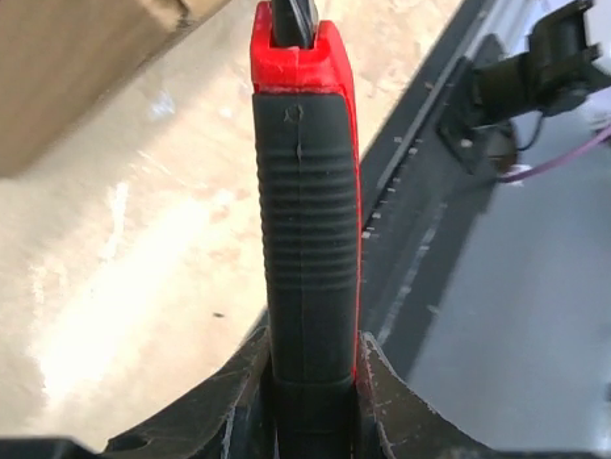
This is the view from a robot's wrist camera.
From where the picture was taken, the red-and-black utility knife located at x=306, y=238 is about 0.092 m away.
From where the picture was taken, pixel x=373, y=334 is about 0.420 m away.
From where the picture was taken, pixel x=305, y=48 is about 0.080 m away.
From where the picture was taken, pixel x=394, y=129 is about 0.490 m away.
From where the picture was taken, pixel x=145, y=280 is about 0.311 m away.
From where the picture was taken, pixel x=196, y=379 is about 0.321 m away.
